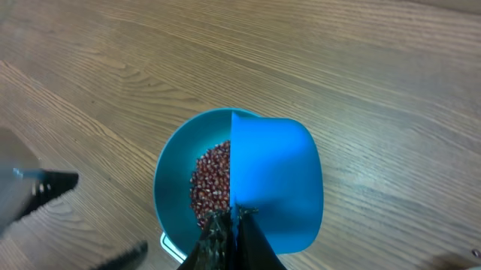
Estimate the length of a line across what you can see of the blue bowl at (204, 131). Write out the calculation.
True span ≈ 14.9 cm
Edge pixels: (163, 228), (223, 108)
Apparent span = √((223 - 163)² + (228 - 108)²) = 134 px
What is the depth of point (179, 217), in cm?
29.3
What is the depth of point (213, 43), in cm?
42.5
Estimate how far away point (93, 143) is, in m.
0.460
